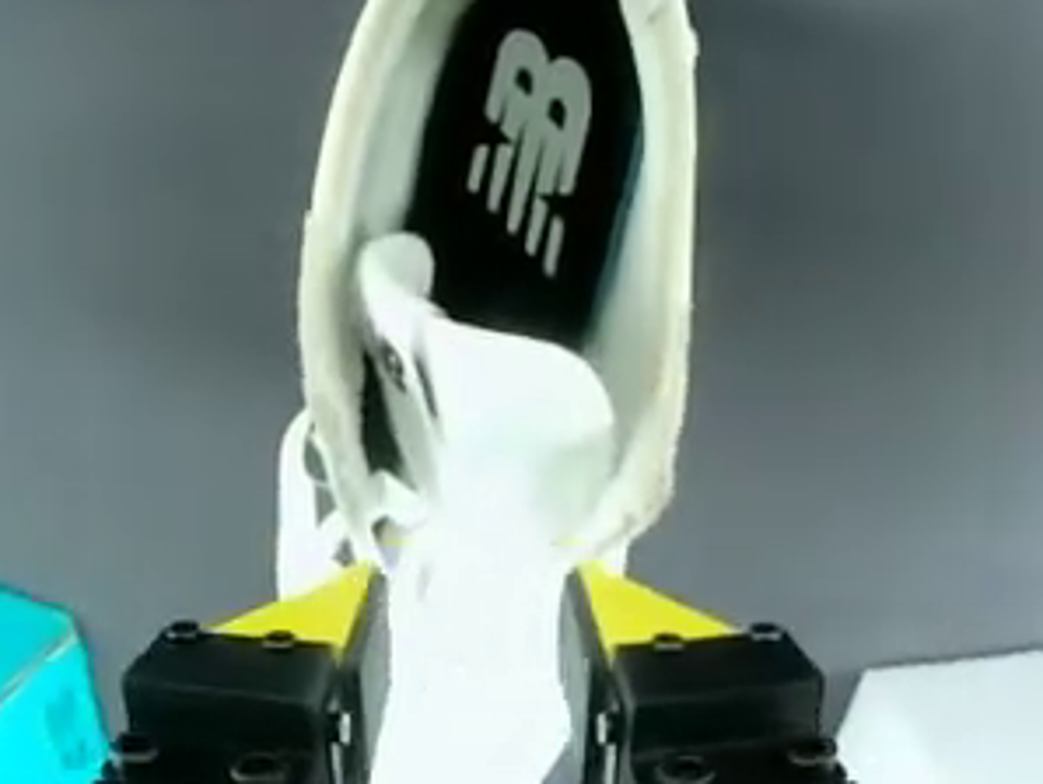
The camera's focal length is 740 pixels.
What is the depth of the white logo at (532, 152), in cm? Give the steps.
Actual size ≈ 2.3 cm
Endpoints: (493, 143), (578, 163)
Apparent size = sqrt((578 - 493)^2 + (163 - 143)^2) = 87 px
Depth = focal length * actual size / apparent size = 740 * 2.3 / 87 = 19.6 cm
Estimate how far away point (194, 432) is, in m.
0.24
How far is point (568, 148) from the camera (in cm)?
18.4
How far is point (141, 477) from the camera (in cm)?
24.9
